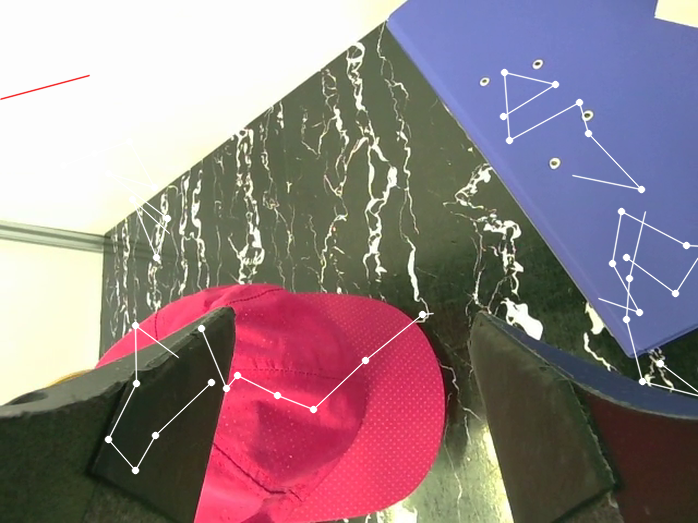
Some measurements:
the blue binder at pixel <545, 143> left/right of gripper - right
